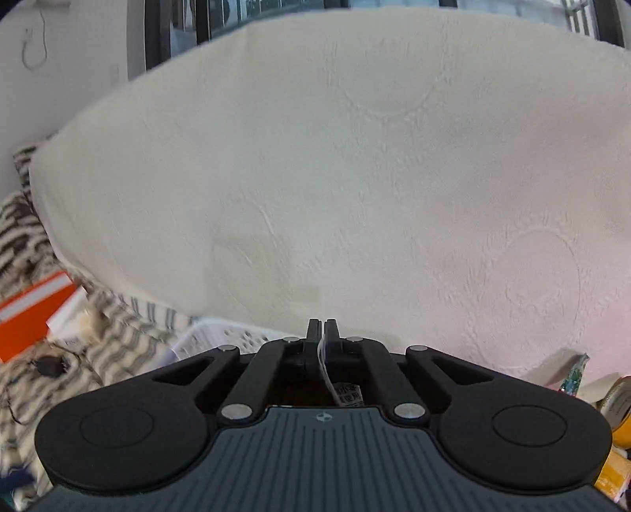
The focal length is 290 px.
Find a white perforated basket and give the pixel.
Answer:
(233,334)

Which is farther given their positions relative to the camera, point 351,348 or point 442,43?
point 442,43

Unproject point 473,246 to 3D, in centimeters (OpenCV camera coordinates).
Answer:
(16.3, -1.8, 28.6)

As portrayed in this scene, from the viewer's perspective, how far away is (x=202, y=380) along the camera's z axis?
0.069m

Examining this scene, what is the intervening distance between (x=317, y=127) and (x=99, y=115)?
0.529 metres

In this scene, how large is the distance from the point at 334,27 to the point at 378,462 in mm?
369

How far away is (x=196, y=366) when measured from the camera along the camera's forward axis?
3.13 inches

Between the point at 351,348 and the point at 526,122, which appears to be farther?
the point at 526,122

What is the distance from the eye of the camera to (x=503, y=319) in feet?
0.981

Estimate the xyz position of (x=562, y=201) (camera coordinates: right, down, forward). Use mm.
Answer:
(253, -65, 229)

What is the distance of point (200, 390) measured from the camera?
6.3cm

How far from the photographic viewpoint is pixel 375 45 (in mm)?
246

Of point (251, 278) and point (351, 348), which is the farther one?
point (251, 278)

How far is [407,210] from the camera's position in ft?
0.986

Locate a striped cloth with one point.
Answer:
[129,327]

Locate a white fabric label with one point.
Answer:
(351,395)

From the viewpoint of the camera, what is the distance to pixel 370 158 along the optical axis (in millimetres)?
295

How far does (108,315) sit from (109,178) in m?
0.295

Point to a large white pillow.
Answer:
[355, 177]

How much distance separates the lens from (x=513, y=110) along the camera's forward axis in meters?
0.219

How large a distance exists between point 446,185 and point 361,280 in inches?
5.89
